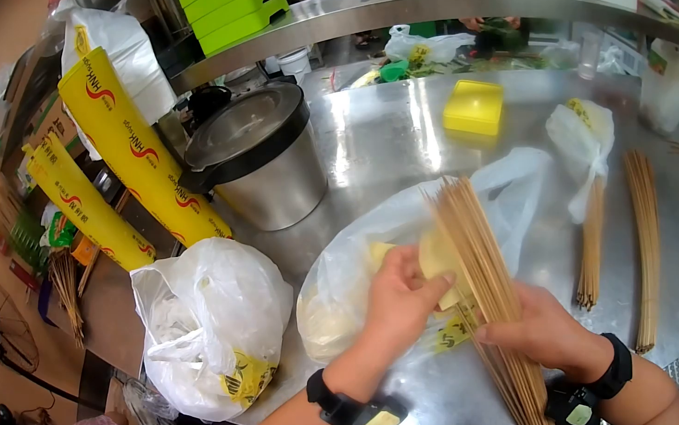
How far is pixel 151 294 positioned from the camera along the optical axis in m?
0.330

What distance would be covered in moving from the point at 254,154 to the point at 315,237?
7.09 inches

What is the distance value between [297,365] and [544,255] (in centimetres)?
39.4

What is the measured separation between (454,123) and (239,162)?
0.415 metres

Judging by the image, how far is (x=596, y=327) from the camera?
0.232 m

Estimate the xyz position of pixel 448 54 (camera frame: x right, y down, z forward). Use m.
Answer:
(0.441, -0.665, 0.998)

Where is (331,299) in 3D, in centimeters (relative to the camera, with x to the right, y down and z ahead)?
(-1.1, 10.2, 32.5)

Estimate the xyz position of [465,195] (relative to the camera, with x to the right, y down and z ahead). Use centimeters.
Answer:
(12.0, -1.6, 25.4)

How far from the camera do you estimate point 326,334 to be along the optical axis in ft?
1.049

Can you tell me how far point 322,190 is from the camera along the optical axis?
1.699ft

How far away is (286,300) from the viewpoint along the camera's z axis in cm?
37.5

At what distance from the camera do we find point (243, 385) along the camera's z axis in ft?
0.895

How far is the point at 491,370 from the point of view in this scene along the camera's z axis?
244 mm

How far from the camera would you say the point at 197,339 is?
24.9 centimetres

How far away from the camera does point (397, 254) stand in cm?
29.5
